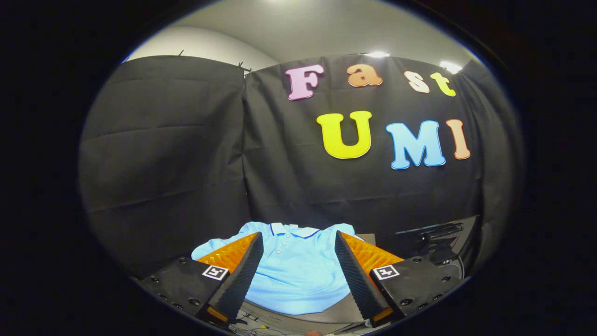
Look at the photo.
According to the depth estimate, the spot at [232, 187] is 80.7cm from the camera.
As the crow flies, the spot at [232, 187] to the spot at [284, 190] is 31.2cm.
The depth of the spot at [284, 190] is 91.2cm.
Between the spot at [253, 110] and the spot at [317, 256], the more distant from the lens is the spot at [253, 110].
